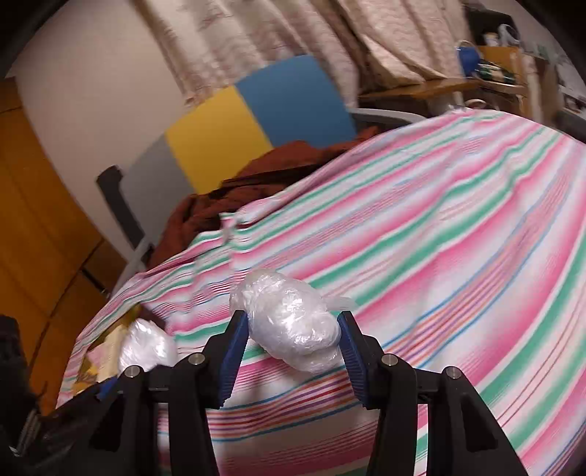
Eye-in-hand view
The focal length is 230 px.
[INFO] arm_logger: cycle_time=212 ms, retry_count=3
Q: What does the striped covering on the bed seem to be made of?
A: It seems to be made of woven fabric.
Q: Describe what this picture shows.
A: Black gripper fingers hold a crumpled white item above a bed with a striped cover, with a pillow, dark reddish-brown cloth and a patterned curtain behind it.
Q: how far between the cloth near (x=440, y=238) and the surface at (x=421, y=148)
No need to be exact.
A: 24 cm.
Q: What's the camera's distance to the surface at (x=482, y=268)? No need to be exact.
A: 14 cm.
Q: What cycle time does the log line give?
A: The log line gives a cycle time of 212 ms.
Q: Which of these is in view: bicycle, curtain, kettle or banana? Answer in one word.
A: Curtain
